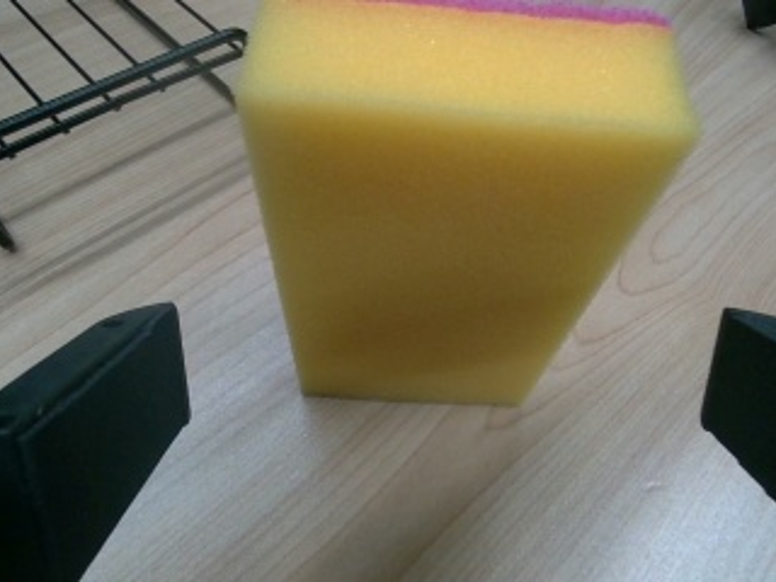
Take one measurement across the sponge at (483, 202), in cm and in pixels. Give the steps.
Physical span: about 6.7 cm
Endpoints: (260, 202), (651, 202)
Span in the image = 651 - 260 = 391 px
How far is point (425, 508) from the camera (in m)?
0.149
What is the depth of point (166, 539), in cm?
14.0
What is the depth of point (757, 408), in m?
0.079
